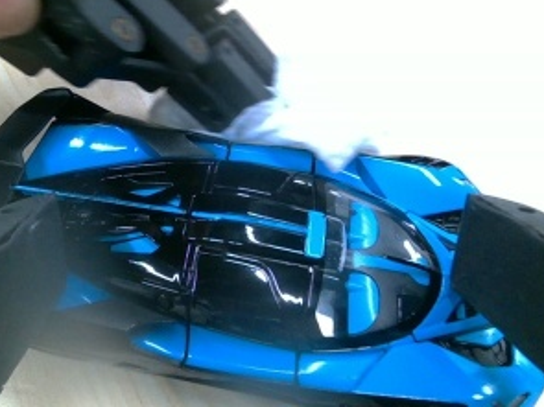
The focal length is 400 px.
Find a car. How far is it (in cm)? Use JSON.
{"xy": [260, 262], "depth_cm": 8.8}
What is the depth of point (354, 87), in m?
0.160
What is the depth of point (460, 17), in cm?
18.1
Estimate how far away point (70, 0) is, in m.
0.076
